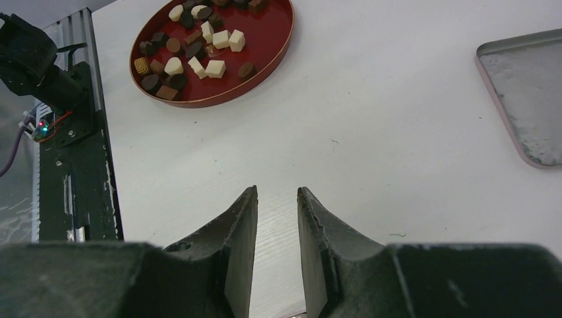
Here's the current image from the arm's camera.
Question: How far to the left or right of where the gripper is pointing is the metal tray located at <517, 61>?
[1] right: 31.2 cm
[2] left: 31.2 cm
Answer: 1

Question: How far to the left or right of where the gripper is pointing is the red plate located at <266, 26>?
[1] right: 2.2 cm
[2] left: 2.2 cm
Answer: 2

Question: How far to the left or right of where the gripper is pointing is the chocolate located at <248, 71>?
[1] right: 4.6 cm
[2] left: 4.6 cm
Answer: 2

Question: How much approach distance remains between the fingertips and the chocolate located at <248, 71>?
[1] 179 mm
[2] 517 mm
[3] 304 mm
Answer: 3

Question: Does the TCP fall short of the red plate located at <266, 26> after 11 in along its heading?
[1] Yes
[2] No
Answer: 1

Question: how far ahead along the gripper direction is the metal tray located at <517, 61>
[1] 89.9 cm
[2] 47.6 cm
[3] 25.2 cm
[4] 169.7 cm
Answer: 3

